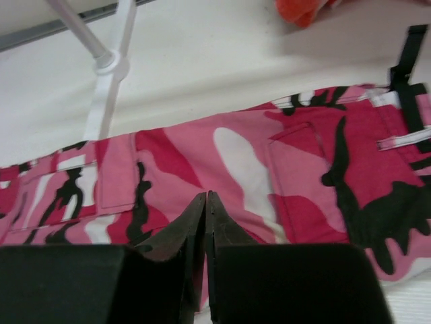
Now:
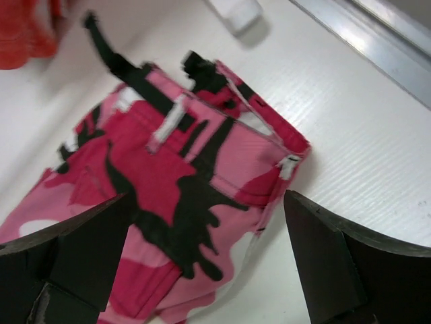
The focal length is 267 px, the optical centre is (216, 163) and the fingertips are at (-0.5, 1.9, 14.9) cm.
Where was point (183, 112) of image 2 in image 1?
[426, 137]
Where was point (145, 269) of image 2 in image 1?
[325, 225]
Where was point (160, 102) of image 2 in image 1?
[412, 119]
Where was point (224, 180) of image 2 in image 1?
out of view
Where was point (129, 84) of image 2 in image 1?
[393, 90]
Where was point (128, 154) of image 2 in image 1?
[361, 137]
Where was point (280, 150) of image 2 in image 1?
out of view
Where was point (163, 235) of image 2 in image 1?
[351, 212]
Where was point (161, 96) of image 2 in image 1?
[416, 116]
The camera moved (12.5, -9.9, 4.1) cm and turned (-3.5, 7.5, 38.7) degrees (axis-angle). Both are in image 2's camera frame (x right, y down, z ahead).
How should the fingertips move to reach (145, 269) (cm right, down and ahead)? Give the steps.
Match in image 1: (325, 225)
Lens distortion: small
With the camera's turn undone = (325, 225) rotated by (3.5, -7.5, -38.7) degrees = (297, 140)
Disparity in x = 297 - 145 = 152 px
Pixels from centre = 297 - 216 = 81 px
Depth = (focal length · move right - pixels from centre · move ahead) / disparity = (267 · 12.5 - 81 · 4.1) / 152 = (3337.5 - 332.1) / 152 = 3005.4 / 152 = 19.8 cm
Right of the camera = (x - centre x) · depth / focal length = (145 - 216) · 19.8 / 267 = -5.3 cm
Down from the camera = (y - centre y) · depth / focal length = (269 - 163) · 19.8 / 267 = 7.9 cm
Offset = (right, down, depth) - fingertips = (-5.3, 7.9, 19.8) - (-0.5, 1.9, 14.9) = (-4.8, 6.0, 4.9) cm
If I closed now, would that point be between the fingertips? no
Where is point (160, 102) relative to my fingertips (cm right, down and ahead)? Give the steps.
Match in image 1: (412, 119)
Lens distortion: small
With the camera's turn undone = (412, 119) rotated by (3.5, -7.5, -38.7) degrees = (299, 9)
Disparity in x = 299 - 160 = 139 px
Pixels from centre = 299 - 216 = 83 px
Depth = (focal length · move right - pixels from centre · move ahead) / disparity = (267 · 12.5 - 83 · 4.1) / 139 = (3337.5 - 340.3) / 139 = 2997.2 / 139 = 21.6 cm
Right of the camera = (x - centre x) · depth / focal length = (160 - 216) · 21.6 / 267 = -4.5 cm
Down from the camera = (y - centre y) · depth / focal length = (102 - 163) · 21.6 / 267 = -4.9 cm
Offset = (right, down, depth) - fingertips = (-4.5, -4.9, 21.6) - (-0.5, 1.9, 14.9) = (-4.0, -6.8, 6.7) cm
If I closed now, would that point be between the fingertips? no
